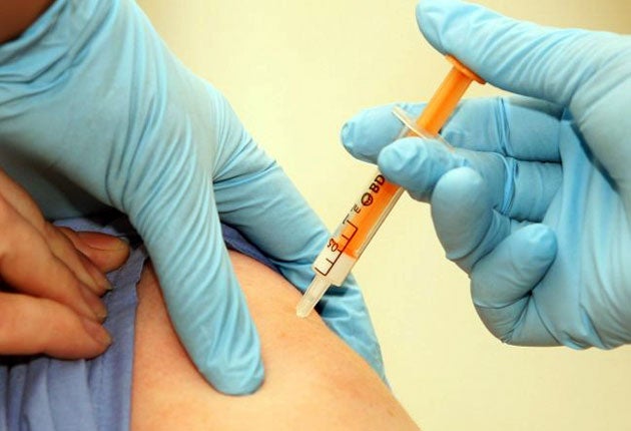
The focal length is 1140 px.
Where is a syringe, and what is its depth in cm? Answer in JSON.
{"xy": [381, 195], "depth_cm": 29.4}
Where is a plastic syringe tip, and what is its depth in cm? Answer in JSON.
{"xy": [311, 296], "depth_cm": 30.7}
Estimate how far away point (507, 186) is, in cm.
30.7
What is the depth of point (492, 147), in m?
0.31
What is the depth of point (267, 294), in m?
0.32
